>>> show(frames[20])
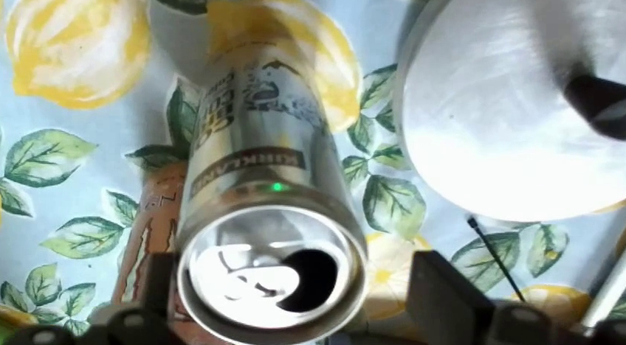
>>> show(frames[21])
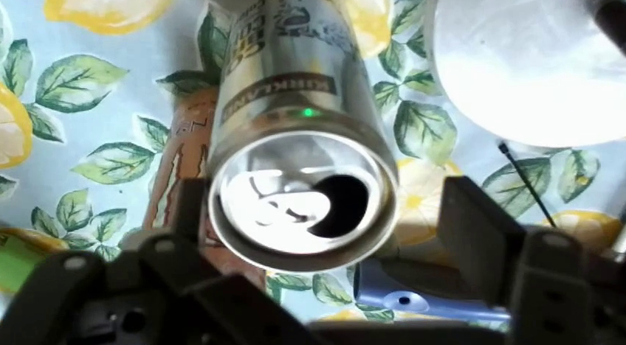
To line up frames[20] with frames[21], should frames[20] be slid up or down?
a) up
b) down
a) up
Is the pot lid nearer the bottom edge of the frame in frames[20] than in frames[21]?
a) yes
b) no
a) yes
